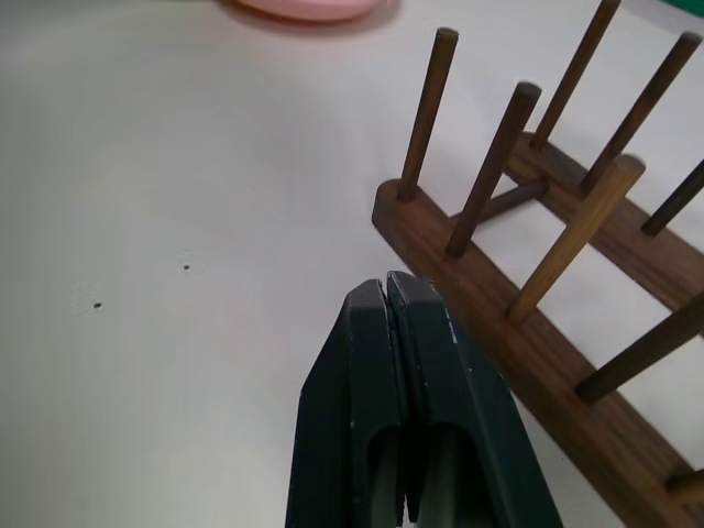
distance camera pixel (x=331, y=277)
[metres] Digits only. -> 0.201
Let me know the depth of pixel (x=356, y=355). [metres] Digits only. -> 0.068
Depth estimate for pixel (x=482, y=303), please. [metres] Digits only. -> 0.181
depth of pixel (x=680, y=421)
[metres] Digits only. -> 0.173
